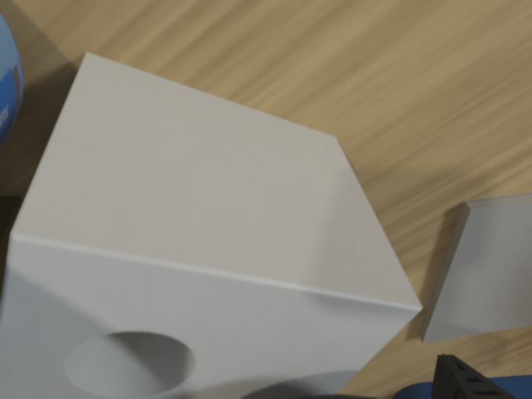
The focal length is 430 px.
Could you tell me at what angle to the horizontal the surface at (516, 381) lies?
90°.
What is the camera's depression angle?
49°.
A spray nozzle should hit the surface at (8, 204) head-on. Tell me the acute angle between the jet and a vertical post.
90°.
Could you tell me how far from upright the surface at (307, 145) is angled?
0°.
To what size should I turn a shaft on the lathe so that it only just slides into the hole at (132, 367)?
2.4 centimeters.
